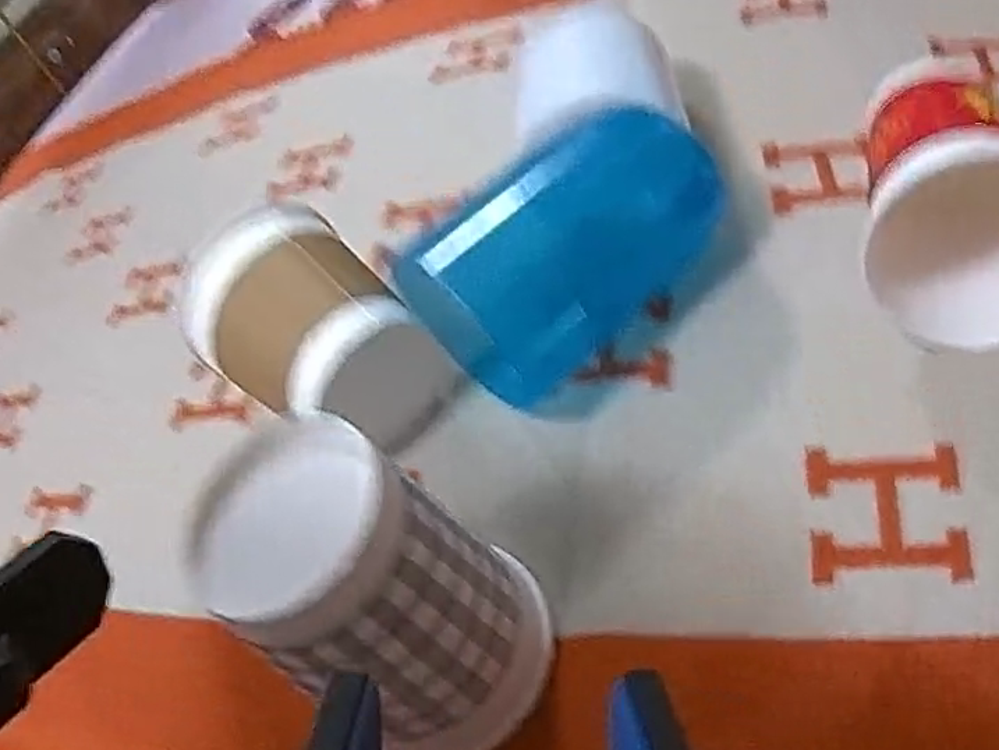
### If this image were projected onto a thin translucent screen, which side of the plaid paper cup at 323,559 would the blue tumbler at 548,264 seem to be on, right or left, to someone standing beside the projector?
right

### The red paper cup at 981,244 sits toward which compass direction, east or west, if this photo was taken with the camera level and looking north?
east

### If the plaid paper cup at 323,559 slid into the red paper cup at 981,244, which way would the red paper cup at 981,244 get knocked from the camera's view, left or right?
right

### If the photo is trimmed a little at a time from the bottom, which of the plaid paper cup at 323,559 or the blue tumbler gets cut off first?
the plaid paper cup

